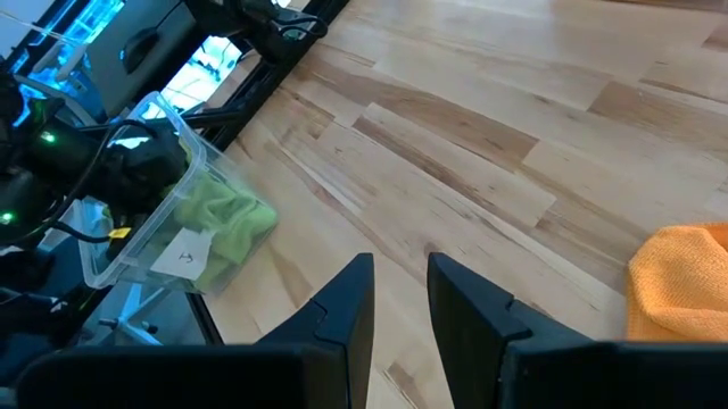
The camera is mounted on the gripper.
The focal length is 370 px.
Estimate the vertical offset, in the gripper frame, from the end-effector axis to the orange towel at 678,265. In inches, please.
3 inches down
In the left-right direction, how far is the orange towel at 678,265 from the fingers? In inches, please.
8 inches to the right
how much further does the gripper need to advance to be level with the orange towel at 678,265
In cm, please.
12 centimeters
